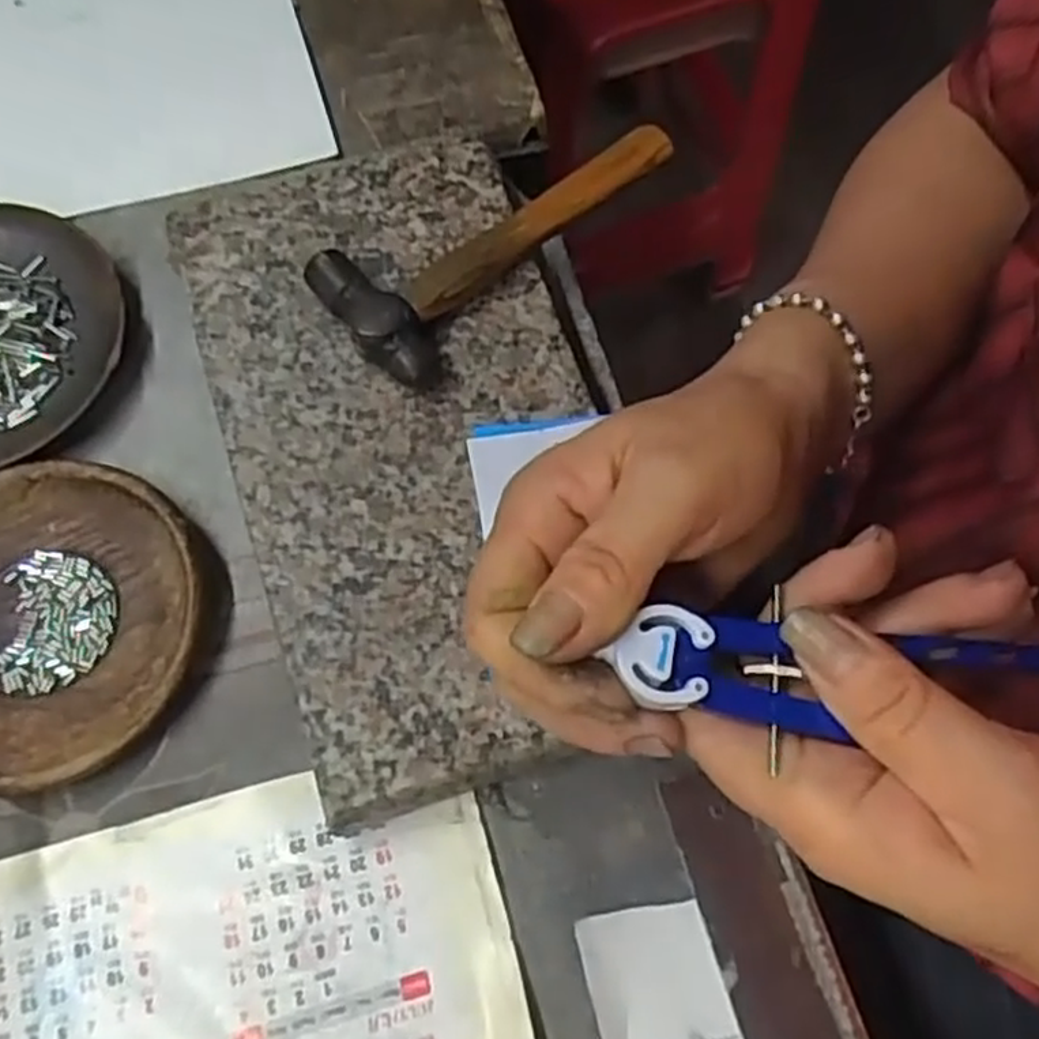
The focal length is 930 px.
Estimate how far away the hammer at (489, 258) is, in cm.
36.4
